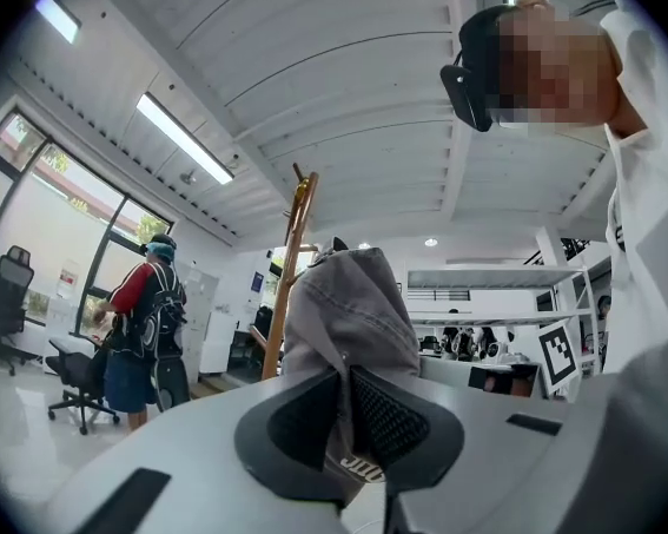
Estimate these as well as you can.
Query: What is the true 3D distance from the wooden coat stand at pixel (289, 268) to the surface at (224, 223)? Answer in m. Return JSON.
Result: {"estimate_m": 3.46}
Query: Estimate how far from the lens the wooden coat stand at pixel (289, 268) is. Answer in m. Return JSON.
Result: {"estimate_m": 0.46}
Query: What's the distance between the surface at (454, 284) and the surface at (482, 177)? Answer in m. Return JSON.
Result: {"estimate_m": 1.29}
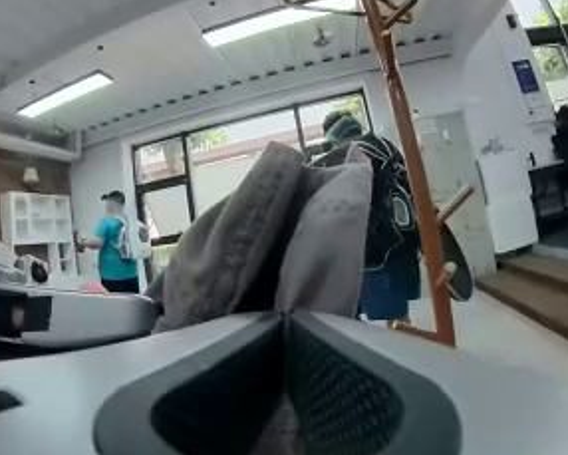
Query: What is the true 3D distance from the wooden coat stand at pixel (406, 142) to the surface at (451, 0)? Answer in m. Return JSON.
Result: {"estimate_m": 3.15}
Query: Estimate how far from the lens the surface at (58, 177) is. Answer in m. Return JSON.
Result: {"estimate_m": 3.93}
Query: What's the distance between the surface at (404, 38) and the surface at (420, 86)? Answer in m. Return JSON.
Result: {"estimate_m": 0.63}
